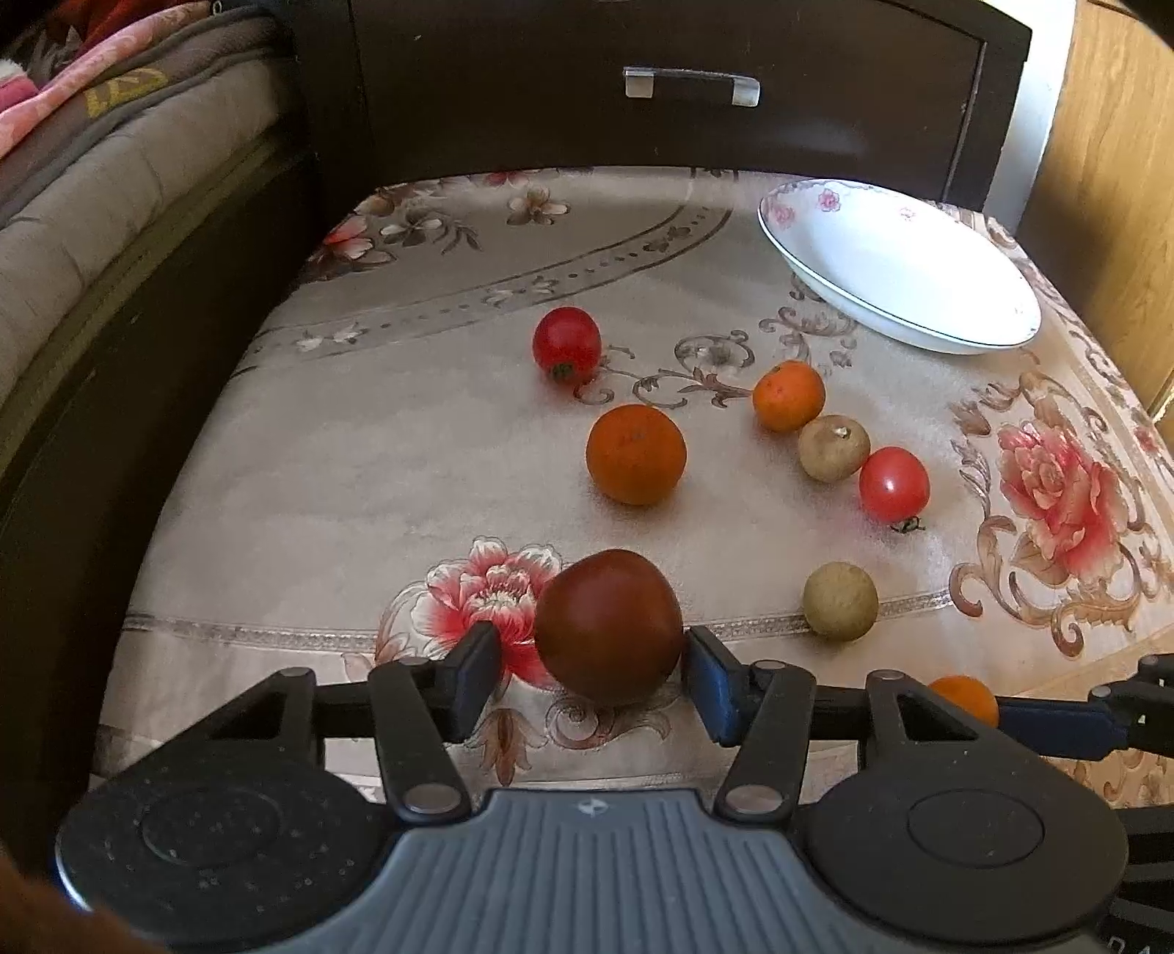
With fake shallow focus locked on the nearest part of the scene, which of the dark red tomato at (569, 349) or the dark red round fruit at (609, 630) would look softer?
the dark red tomato

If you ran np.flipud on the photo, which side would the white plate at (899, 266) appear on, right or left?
right

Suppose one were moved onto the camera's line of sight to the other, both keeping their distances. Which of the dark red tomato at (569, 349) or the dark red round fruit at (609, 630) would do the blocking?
the dark red round fruit

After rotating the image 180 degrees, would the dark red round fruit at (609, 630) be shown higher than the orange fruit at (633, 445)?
yes

